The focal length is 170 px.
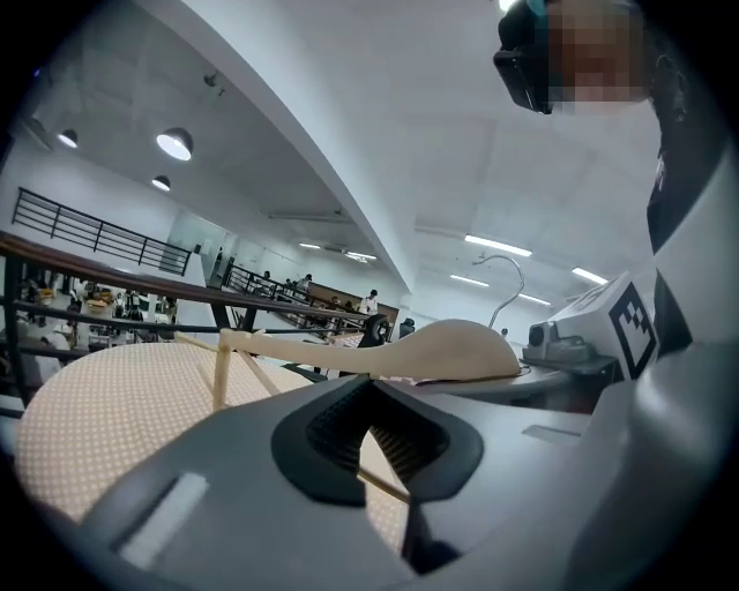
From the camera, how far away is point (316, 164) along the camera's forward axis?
1237 mm

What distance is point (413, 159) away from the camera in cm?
244.2

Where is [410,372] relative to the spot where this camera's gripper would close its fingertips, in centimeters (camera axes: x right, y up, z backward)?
(2.4, -0.7, -1.5)

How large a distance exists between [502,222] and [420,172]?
212.0 centimetres

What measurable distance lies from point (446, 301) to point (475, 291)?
1.16 meters

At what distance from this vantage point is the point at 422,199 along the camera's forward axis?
3355mm

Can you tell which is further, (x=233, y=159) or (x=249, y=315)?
(x=233, y=159)

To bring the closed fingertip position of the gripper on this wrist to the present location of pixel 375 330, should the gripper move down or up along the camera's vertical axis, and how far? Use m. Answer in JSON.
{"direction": "down", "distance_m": 0.191}

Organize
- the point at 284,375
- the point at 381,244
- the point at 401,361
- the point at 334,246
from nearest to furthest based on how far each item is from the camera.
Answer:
1. the point at 401,361
2. the point at 284,375
3. the point at 381,244
4. the point at 334,246

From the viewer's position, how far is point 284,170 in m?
3.51

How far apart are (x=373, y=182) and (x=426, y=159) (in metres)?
1.23

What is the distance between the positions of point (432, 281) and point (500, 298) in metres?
2.59

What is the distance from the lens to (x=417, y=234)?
472.2 centimetres

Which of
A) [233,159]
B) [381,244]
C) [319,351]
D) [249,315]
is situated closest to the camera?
[319,351]

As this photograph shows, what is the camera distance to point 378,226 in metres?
2.38

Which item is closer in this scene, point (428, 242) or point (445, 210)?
point (445, 210)

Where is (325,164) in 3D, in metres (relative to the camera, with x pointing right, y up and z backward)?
(-0.365, 1.073, -1.226)

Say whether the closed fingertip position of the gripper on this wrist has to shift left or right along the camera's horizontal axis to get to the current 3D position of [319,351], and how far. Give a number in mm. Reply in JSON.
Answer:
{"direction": "left", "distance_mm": 54}

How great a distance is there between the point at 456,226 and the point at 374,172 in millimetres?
2824

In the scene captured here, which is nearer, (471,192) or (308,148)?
(308,148)

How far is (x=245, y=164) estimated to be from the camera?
336.6 cm

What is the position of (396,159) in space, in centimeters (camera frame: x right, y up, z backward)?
(45.2, 221.8, -244.7)

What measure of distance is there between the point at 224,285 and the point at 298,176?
4.94m

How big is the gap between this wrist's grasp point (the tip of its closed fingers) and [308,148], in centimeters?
157.2

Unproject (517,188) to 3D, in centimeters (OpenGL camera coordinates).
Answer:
(251.2, 178.2, -214.3)

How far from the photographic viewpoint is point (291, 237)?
21.625ft

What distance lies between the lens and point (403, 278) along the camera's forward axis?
456.3cm
